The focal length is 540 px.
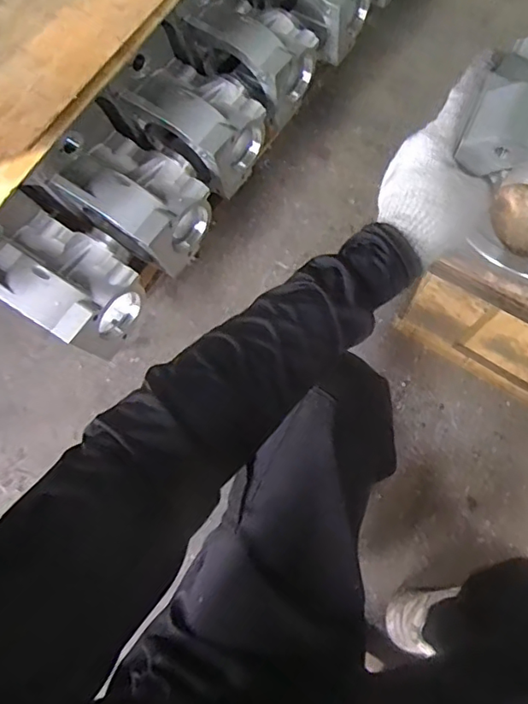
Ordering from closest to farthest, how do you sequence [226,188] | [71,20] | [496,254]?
1. [496,254]
2. [71,20]
3. [226,188]

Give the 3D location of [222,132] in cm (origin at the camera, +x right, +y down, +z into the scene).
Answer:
(-5.9, -32.1, 77.8)

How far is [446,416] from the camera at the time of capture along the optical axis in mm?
945

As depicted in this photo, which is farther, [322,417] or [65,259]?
[65,259]

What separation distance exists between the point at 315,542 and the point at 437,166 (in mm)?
358

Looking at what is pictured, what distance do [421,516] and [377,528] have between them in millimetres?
78

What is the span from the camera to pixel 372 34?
3.699 ft

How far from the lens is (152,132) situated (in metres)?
0.819

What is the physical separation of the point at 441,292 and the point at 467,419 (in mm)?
302

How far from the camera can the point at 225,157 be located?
0.791m

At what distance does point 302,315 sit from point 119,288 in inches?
17.90

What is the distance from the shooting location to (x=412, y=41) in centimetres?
113.5

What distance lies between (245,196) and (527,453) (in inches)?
27.58

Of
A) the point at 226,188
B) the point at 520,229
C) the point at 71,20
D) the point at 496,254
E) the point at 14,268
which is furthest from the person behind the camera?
the point at 226,188

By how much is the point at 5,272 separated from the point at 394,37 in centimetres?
94.5

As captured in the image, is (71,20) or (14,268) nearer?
(71,20)

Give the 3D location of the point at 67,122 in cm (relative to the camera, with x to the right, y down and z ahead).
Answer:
(-20.5, -24.4, 58.1)

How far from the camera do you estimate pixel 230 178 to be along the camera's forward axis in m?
0.842

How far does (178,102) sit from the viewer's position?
2.546 ft

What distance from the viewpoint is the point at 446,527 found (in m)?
0.906

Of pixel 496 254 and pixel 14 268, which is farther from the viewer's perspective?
pixel 14 268

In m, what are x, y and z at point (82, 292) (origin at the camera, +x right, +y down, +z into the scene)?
(-0.237, -0.081, 0.747)

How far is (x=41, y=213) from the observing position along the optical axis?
0.791 metres
